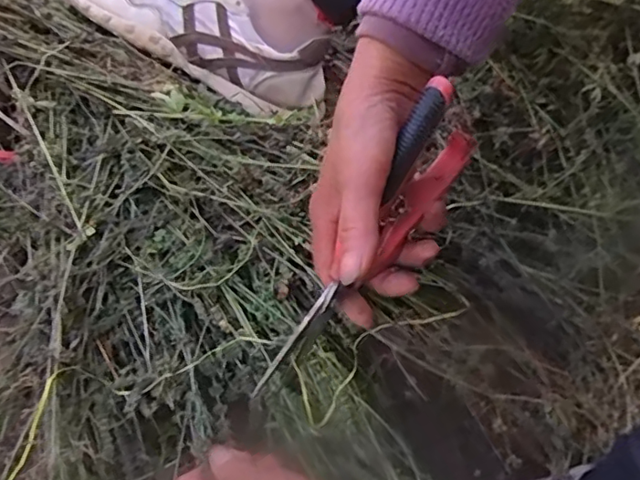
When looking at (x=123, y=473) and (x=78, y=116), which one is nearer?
(x=123, y=473)

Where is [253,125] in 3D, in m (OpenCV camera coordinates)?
(-0.050, -0.086, 0.432)

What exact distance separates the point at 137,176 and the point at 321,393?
206 millimetres

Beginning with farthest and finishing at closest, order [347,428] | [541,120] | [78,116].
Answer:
[541,120]
[78,116]
[347,428]

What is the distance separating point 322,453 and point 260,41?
1.061ft

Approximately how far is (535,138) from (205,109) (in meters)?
0.282

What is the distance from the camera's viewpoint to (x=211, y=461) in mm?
314

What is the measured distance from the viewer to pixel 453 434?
41.9 centimetres

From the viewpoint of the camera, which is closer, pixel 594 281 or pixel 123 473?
pixel 123 473

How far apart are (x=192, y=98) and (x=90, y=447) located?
258 millimetres

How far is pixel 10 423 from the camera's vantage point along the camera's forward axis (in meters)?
0.365

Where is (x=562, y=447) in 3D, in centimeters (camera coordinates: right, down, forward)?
(15.2, 13.0, 36.6)

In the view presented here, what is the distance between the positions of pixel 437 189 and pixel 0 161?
0.341m

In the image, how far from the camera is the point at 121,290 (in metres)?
0.396

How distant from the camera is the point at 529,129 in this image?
0.513 m

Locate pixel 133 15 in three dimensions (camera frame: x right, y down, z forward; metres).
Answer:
(-0.155, -0.186, 0.472)

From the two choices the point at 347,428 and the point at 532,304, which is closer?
the point at 347,428

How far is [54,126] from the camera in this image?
0.450 metres

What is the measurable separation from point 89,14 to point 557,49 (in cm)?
40.4

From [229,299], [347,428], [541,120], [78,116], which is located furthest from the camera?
[541,120]

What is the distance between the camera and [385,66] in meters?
0.299

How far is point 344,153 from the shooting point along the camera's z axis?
11.73 inches

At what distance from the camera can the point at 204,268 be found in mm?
395
